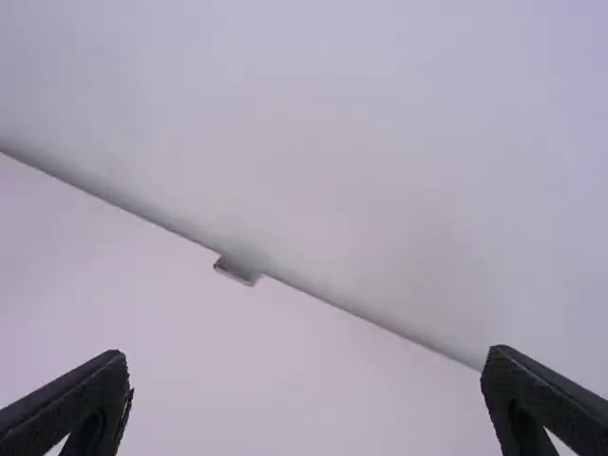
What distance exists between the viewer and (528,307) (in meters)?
0.445

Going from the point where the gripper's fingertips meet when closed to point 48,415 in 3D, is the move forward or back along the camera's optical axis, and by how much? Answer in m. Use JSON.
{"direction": "back", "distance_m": 0.028}

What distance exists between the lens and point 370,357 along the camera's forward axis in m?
0.483

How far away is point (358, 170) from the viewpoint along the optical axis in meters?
0.424

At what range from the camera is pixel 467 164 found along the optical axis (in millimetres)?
377

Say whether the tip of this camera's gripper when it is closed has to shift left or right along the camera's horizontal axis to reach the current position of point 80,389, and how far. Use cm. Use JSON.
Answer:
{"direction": "left", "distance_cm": 4.7}

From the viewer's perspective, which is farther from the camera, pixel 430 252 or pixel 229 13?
pixel 430 252

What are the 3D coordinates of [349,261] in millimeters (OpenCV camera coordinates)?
(59, 40, 504)

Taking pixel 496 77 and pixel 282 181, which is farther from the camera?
pixel 282 181

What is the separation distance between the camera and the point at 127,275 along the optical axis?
1.591ft

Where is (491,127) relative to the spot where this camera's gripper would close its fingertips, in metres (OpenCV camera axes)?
(0.176, -0.134, 0.255)

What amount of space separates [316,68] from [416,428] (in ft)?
1.355

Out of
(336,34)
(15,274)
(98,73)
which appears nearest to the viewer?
(336,34)

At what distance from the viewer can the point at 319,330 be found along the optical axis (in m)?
0.496

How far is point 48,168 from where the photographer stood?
24.18 inches

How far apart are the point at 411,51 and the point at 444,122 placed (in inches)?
2.88

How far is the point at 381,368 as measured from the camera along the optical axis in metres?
0.476

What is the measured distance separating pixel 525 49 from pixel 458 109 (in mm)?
69

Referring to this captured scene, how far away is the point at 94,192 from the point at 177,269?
22.8 cm

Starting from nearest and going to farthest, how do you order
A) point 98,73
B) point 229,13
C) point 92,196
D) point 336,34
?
point 336,34
point 229,13
point 98,73
point 92,196

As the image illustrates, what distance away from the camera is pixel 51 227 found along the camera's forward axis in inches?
20.05

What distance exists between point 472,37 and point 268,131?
228mm

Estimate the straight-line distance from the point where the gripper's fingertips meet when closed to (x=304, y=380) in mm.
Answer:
370

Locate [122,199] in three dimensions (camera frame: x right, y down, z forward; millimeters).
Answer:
(-293, -54, 594)

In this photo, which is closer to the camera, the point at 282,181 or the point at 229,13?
the point at 229,13

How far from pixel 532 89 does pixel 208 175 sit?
0.381 meters

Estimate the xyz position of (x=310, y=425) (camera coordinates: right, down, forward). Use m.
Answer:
(0.005, 0.208, 0.401)
